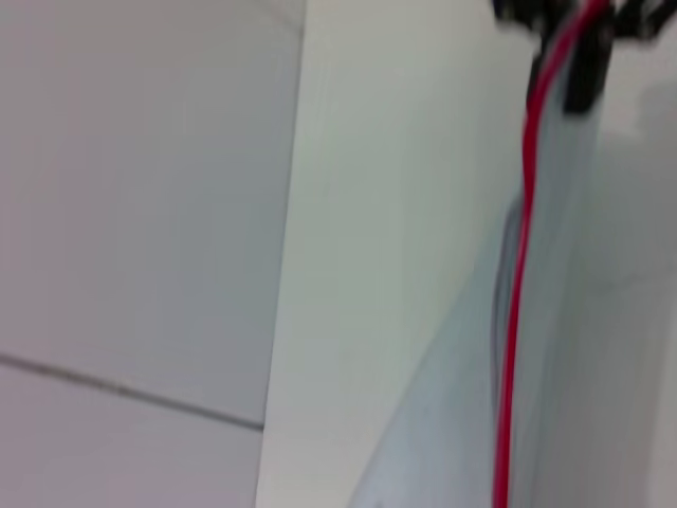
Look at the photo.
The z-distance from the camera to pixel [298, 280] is 47.1 cm.
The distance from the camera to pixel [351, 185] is 44.8 cm.
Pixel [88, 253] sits 38.9 cm from the camera.
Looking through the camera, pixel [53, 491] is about 34.9 cm away.
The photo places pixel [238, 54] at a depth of 49.6 cm.
